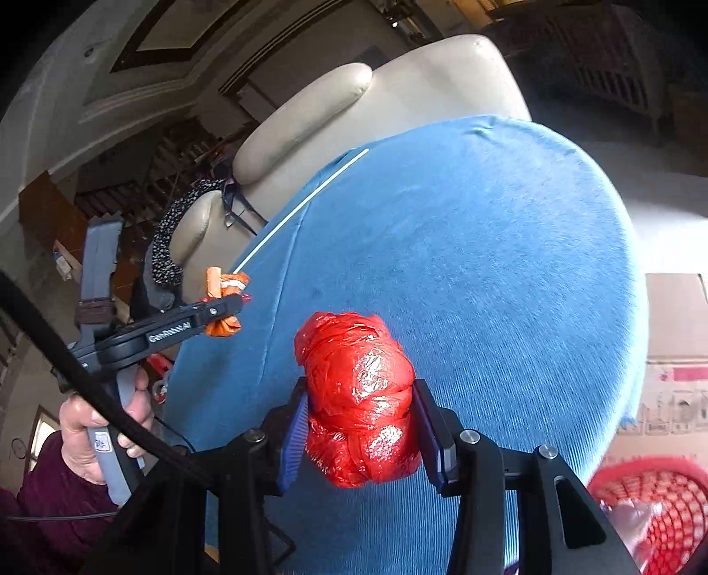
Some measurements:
Of the two, the crumpled red plastic bag ball seen at (358, 389) and pixel (505, 283), which is closest to the camera?
the crumpled red plastic bag ball seen at (358, 389)

checking depth order, pixel (278, 209) or pixel (191, 168) nearer the camera?
pixel (278, 209)

Which is nearer to the camera, would you say: pixel (164, 159) or pixel (375, 190)?
pixel (375, 190)

Need depth of pixel (258, 118) from the camera. A rough figure will do. Spell it out.
three hundred sixty-one centimetres

Could you estimate how far pixel (511, 377) is from the camera? A rough figure will do. Spell it out.
thirteen centimetres

How far would I have to move to get from pixel (511, 377) to the crumpled red plastic bag ball seen at (358, 389) in a straight line? A rough figure will do. Spell it out.
nine centimetres

